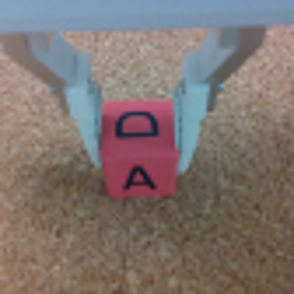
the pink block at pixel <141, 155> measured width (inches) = 1.3
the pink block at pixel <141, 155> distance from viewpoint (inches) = 6.6
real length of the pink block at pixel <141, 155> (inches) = 1.8
